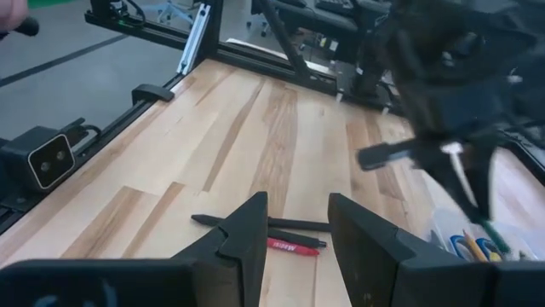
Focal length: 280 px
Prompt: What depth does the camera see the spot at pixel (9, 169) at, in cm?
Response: The spot at pixel (9, 169) sits about 24.2 cm away.

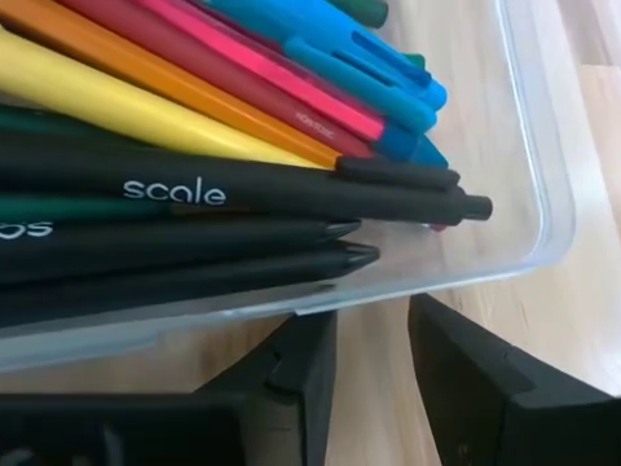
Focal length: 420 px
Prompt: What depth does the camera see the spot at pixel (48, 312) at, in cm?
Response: The spot at pixel (48, 312) sits about 8.0 cm away.

